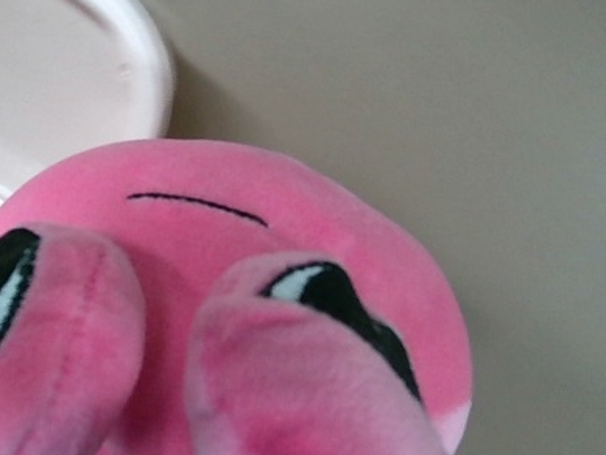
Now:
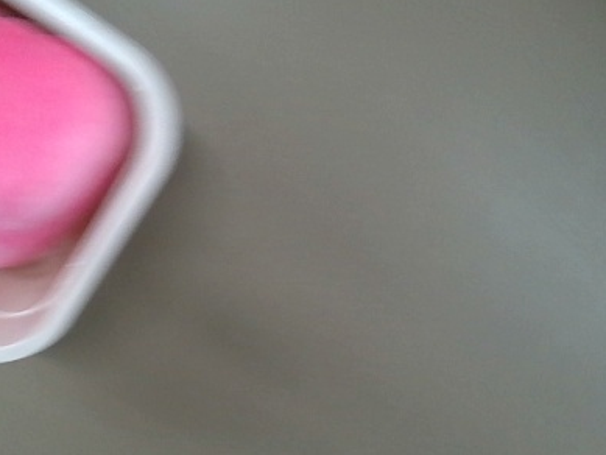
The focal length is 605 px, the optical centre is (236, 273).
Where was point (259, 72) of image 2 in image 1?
[316, 21]
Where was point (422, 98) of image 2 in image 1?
[540, 62]
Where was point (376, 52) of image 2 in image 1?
out of view
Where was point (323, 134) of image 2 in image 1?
[396, 105]
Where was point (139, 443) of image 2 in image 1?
hidden
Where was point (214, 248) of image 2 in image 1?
hidden
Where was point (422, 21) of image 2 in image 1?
out of view
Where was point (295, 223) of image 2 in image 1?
hidden
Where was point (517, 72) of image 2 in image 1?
out of view
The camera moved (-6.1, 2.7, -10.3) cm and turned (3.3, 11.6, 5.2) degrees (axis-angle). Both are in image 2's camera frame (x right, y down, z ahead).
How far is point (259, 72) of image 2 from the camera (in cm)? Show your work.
In image 1: (316, 21)
Lens distortion: small
With the camera's turn undone = (316, 21) rotated by (-3.3, -11.6, -5.2) degrees = (172, 61)
Parallax in x = 172 - 259 = -87 px
Pixels from centre = 172 - 236 = -64 px
Depth = (focal length * move right - pixels from centre * move ahead) / parallax = (605 * (-6.1) - (-64) * (-10.3)) / (-87) = (-3690.5 - 659.2) / (-87) = -4349.7 / (-87) = 50.0 cm
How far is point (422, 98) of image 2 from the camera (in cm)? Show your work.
In image 1: (540, 62)
Lens distortion: small
With the camera's turn undone = (540, 62) rotated by (-3.3, -11.6, -5.2) degrees = (379, 95)
Parallax in x = 379 - 422 = -43 px
Pixels from centre = 379 - 236 = 143 px
Depth = (focal length * move right - pixels from centre * move ahead) / parallax = (605 * (-6.1) - 143 * (-10.3)) / (-43) = (-3690.5 - (-1472.9)) / (-43) = -2217.6 / (-43) = 51.6 cm
